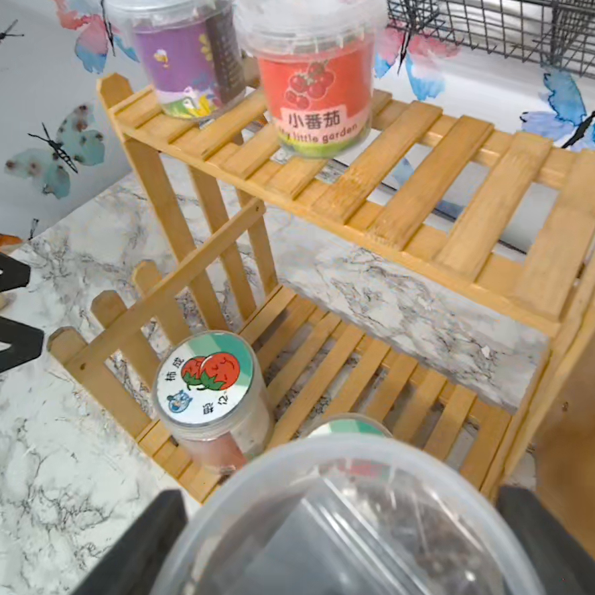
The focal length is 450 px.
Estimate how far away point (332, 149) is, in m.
0.230
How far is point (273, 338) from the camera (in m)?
0.481
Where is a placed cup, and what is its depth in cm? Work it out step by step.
Location: (308, 10)
Opposite edges: (260, 78), (375, 37)
Apparent size = √((375 − 260)² + (78 − 37)²) = 122 px
Real size ≈ 5.4 cm
Distance = focal length × real size / apparent size = 450 × 5.4 / 122 = 19.9 cm
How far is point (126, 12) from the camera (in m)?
0.222
